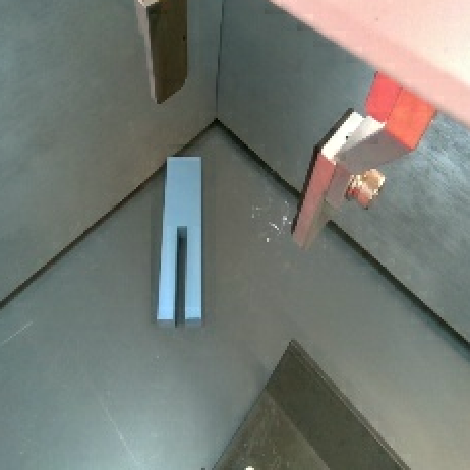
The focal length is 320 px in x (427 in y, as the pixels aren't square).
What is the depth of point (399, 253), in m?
0.304
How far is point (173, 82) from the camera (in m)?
0.144
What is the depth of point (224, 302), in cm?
30.4
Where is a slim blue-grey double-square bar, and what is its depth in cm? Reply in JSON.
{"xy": [182, 212], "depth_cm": 33.3}
